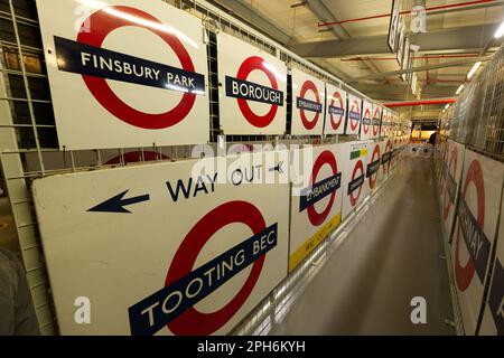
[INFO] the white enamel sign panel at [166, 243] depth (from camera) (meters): 1.3
